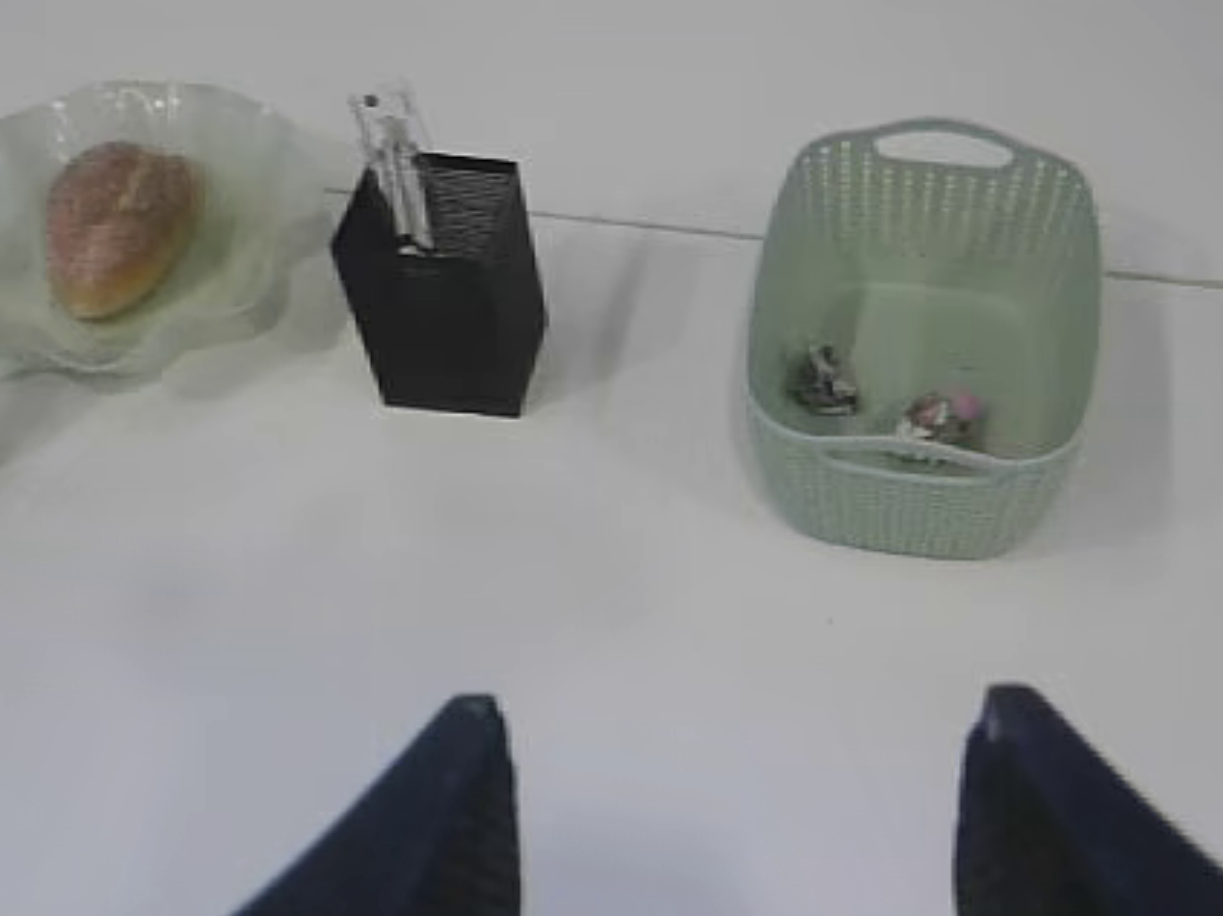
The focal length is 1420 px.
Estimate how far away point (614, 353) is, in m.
0.744
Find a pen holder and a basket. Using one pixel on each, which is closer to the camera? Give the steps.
Pen holder: at (455, 322), depth ≈ 66.8 cm
Basket: at (949, 278), depth ≈ 75.8 cm
Compare the depths: 66.8 < 75.8
Closer: pen holder
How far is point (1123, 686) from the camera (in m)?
0.609
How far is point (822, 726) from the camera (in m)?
0.601
